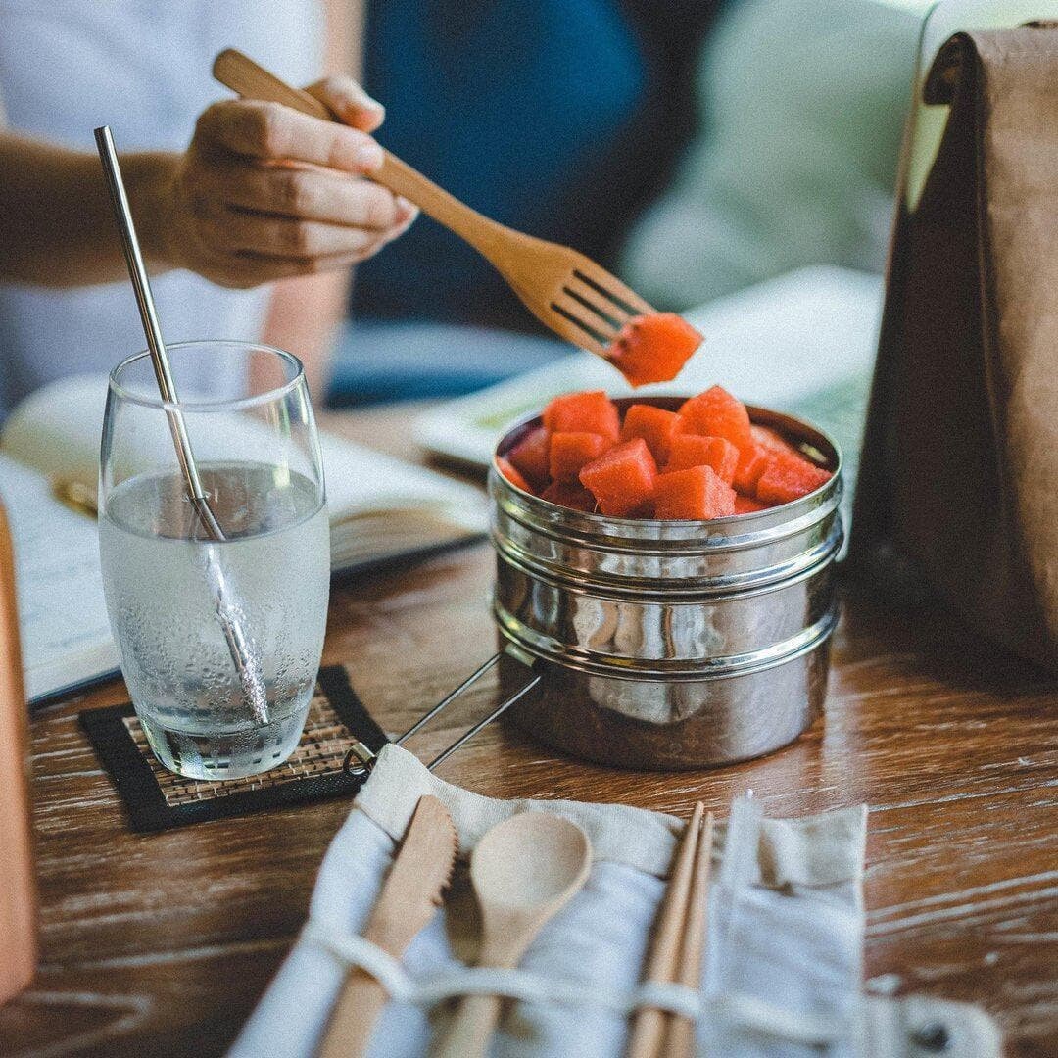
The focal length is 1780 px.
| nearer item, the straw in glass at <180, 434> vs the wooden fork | The straw in glass. |
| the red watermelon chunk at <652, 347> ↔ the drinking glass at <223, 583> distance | 18.5cm. |
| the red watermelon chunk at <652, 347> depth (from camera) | 64.4cm. |
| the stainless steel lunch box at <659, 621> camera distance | 58.3cm. |
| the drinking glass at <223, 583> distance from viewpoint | 55.6cm. |
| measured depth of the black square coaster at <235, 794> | 59.0cm. |
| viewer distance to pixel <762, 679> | 59.9cm. |
